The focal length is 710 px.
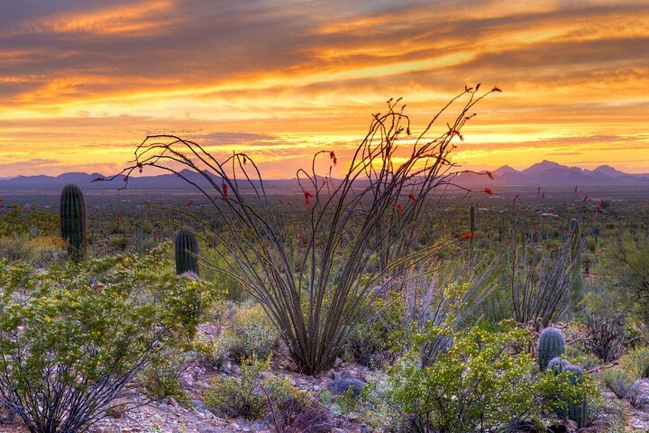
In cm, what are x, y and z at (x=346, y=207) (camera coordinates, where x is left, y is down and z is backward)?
(-24, -10, -788)

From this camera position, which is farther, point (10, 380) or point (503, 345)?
point (503, 345)

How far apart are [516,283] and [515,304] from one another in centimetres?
57

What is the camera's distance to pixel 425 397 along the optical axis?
6.00 meters

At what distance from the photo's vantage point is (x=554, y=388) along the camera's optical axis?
5980 mm

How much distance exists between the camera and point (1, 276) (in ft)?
21.0

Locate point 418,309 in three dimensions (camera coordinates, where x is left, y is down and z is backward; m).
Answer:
(-1.20, 1.18, -9.10)

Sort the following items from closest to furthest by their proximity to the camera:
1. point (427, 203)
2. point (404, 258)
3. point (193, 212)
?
1. point (404, 258)
2. point (427, 203)
3. point (193, 212)

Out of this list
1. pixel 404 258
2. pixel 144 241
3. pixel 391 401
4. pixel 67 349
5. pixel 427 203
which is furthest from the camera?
pixel 144 241

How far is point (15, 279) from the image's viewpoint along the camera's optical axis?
6.33 metres

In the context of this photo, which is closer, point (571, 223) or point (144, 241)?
point (571, 223)

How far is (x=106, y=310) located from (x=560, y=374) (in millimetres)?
3797

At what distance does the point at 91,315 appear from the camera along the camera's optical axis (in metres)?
5.52

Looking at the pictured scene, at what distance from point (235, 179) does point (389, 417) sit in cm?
279

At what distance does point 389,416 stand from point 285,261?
2.06 meters

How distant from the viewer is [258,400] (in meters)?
6.89

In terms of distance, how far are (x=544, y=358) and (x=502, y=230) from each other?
22.6m

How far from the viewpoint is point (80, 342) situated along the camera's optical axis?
5402 mm

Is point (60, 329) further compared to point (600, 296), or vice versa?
point (600, 296)

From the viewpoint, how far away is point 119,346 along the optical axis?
5656 millimetres

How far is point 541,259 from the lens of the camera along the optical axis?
12.7 meters

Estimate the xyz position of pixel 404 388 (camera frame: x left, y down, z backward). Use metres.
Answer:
(-0.68, 1.46, -6.02)

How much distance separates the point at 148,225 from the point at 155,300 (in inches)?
1283
